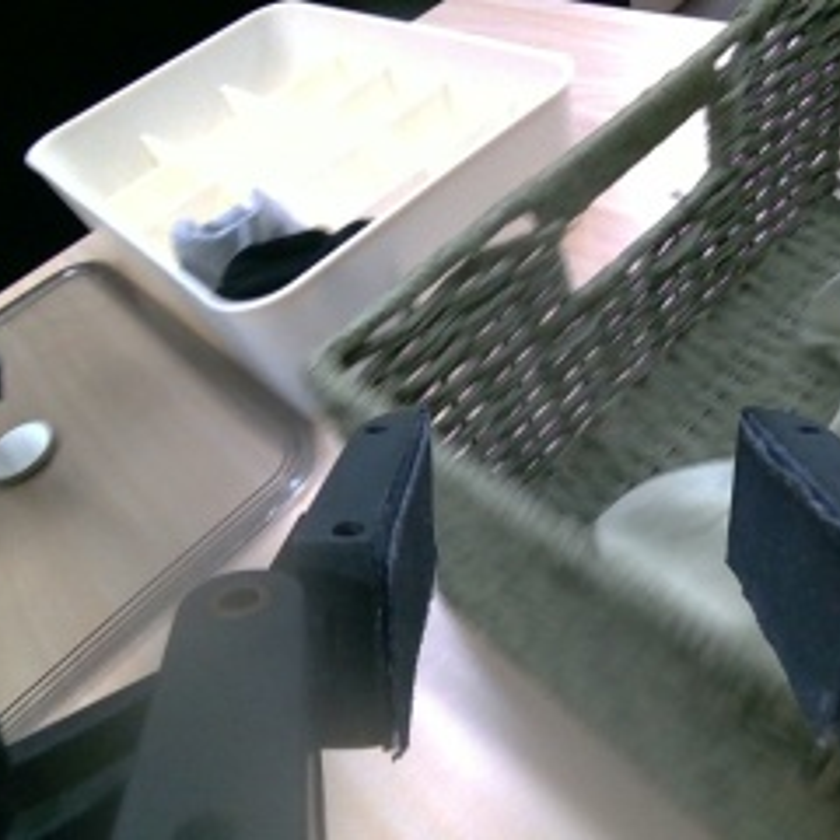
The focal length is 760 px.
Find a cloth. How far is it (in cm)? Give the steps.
Position in the image: (257, 218)
Endpoints: (180, 265), (271, 204)
Apparent size = sqrt((271 - 180)^2 + (265 - 204)^2) = 110 px
True size: about 4.9 cm
Distance from the camera = focal length * true size / apparent size = 760 * 4.9 / 110 = 33.9 cm
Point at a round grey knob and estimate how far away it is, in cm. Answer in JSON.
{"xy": [19, 453], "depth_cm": 37.8}
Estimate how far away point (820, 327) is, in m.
0.303
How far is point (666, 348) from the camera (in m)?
0.308
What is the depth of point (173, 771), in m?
0.050
